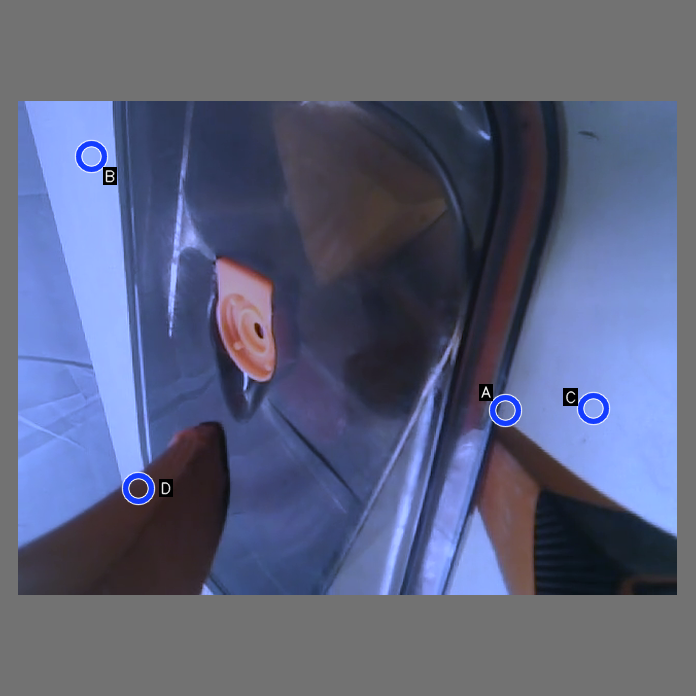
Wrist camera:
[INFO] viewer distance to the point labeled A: 18.3 cm
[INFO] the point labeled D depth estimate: 8.7 cm
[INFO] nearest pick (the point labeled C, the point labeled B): the point labeled C
